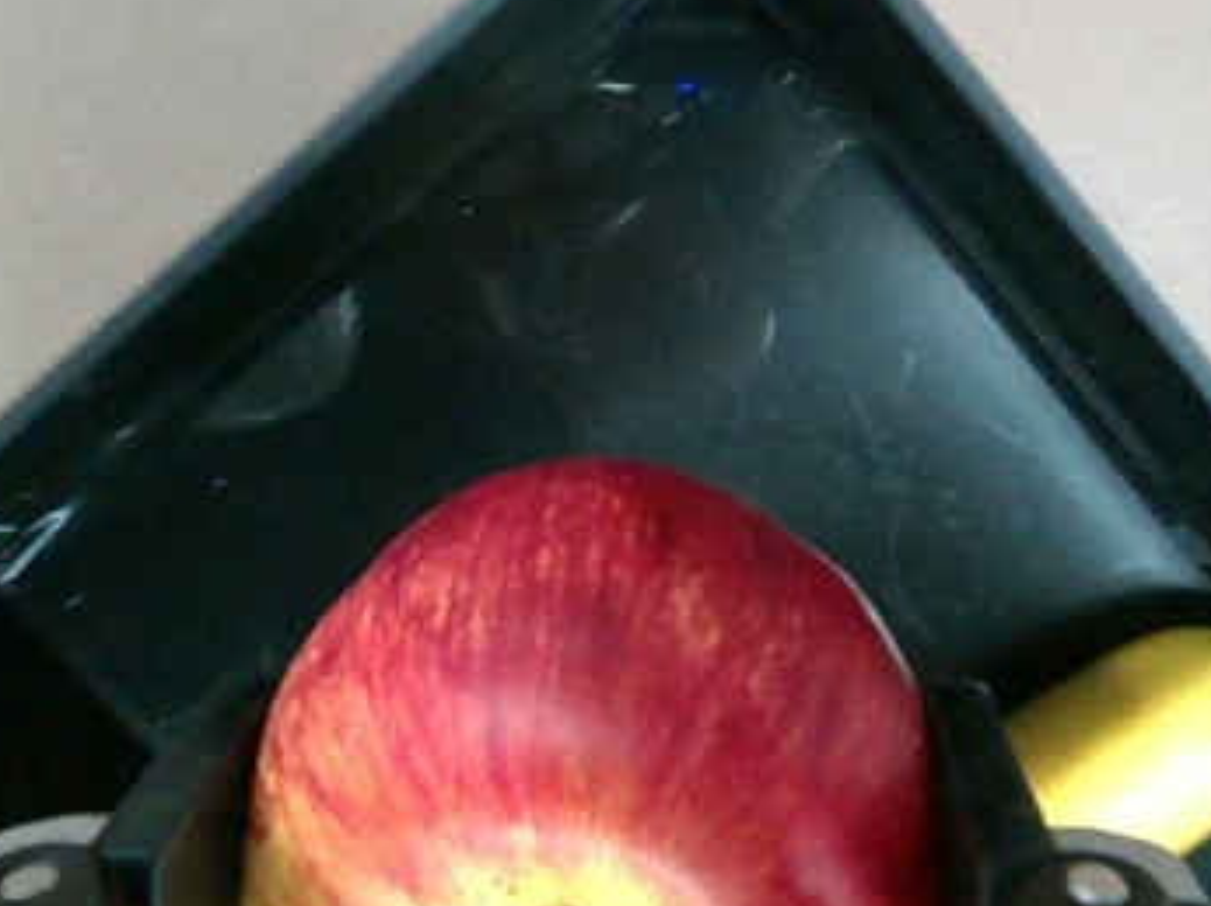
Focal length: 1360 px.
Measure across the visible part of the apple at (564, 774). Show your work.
Real span ≈ 6.6 cm
Opposite edges: (257, 774), (929, 774)
Span in the image = 929 - 257 = 672 px
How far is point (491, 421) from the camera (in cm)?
30.4
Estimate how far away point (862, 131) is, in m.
0.292
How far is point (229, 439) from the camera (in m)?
0.307
